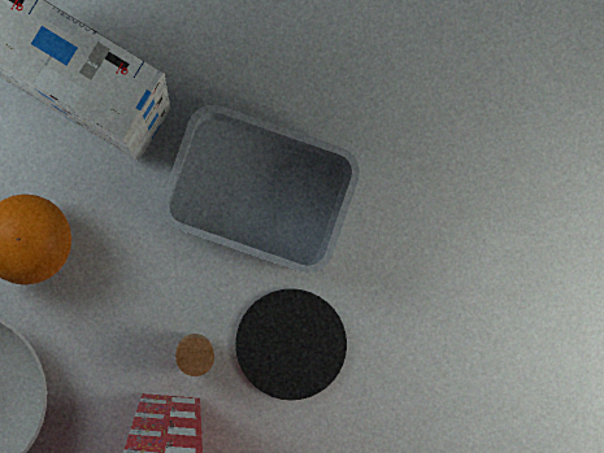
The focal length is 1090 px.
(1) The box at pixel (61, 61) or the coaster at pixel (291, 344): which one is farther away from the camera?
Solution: the coaster
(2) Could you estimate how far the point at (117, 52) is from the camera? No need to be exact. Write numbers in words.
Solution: seventy-nine centimetres
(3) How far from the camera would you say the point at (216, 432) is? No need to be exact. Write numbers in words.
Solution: one hundred one centimetres
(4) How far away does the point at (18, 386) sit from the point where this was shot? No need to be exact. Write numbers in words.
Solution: ninety-nine centimetres
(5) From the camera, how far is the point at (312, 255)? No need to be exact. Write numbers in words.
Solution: one hundred two centimetres
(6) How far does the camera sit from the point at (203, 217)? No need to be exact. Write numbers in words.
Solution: one hundred one centimetres
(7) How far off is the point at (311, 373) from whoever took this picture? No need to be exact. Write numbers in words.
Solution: one hundred two centimetres
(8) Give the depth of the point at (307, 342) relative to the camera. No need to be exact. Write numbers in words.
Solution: one hundred two centimetres
